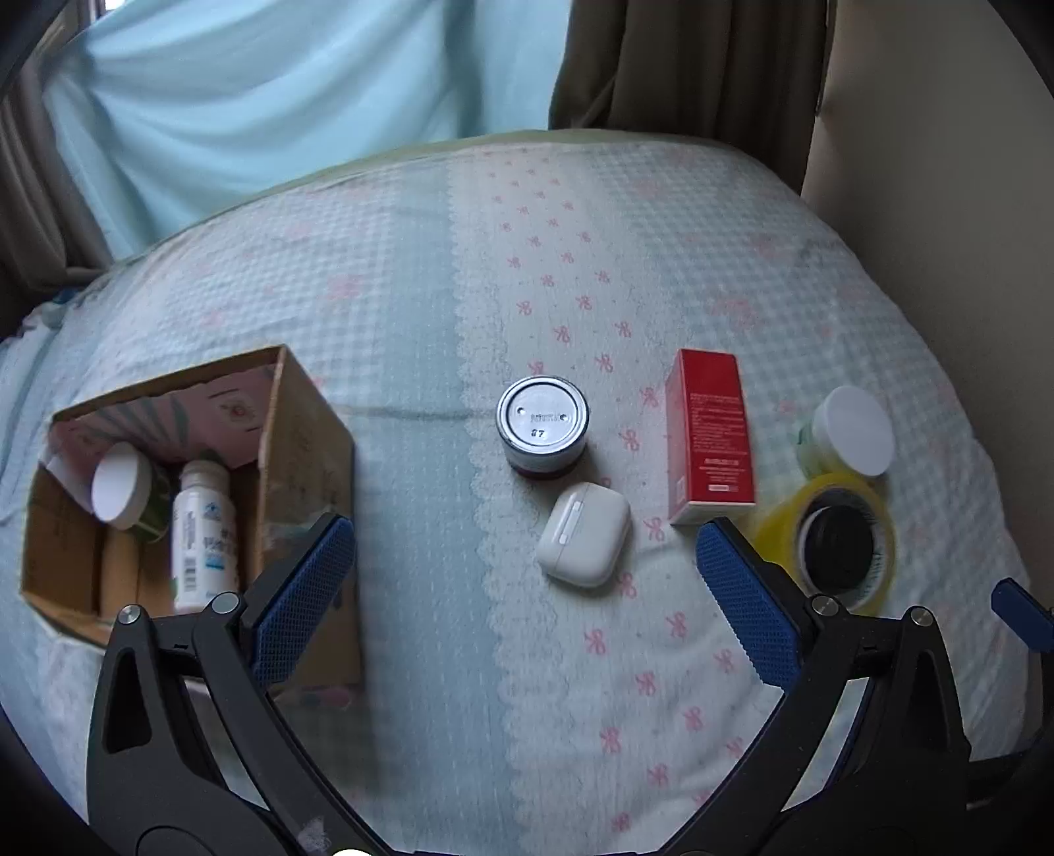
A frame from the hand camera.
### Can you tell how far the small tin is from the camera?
around 9.4 inches

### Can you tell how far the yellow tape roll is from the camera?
around 7.2 inches

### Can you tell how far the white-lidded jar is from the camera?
around 8.5 inches

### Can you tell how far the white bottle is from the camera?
around 7.6 inches

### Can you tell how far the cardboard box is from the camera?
around 8.2 inches

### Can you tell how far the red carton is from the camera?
around 9.0 inches

